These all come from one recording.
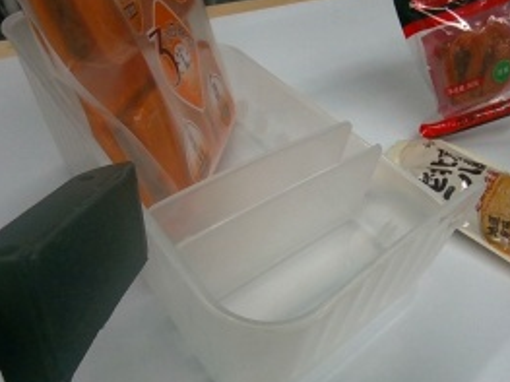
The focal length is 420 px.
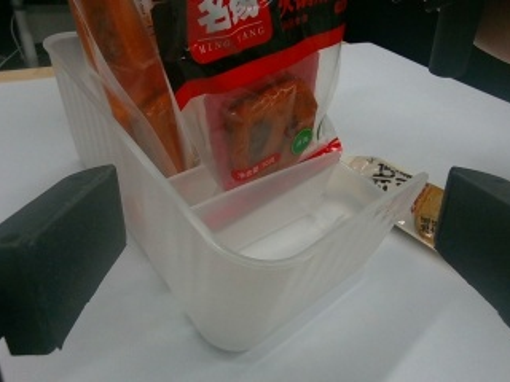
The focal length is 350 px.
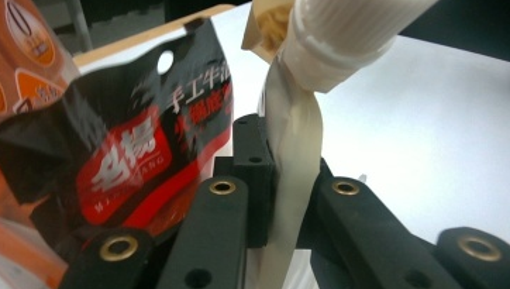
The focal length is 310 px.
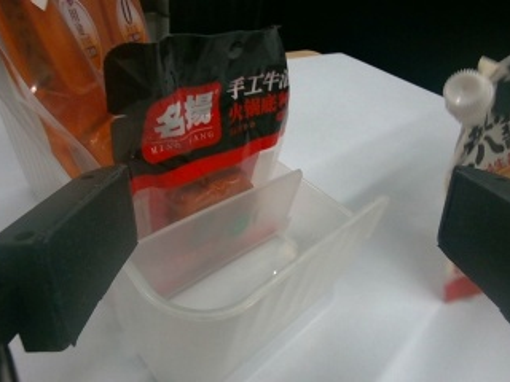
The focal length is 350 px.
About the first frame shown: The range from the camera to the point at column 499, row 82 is 32 cm.
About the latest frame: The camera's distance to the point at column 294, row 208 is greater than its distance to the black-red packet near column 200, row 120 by 9 cm.
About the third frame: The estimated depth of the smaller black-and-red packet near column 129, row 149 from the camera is 11 cm.
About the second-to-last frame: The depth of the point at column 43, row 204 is 8 cm.
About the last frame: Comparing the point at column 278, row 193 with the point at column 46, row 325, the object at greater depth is the point at column 278, row 193.
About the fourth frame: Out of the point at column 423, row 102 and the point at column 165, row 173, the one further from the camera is the point at column 423, row 102.
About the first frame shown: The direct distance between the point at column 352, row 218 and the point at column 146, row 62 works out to 15 cm.
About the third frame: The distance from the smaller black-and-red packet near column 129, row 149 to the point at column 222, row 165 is 3 cm.
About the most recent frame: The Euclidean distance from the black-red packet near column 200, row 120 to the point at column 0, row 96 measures 11 cm.
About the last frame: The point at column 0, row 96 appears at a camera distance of 19 cm.
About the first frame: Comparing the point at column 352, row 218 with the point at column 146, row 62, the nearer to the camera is the point at column 146, row 62.
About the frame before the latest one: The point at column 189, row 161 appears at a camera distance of 14 cm.
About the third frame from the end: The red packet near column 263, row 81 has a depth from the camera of 16 cm.
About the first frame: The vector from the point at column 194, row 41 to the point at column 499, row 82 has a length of 24 cm.
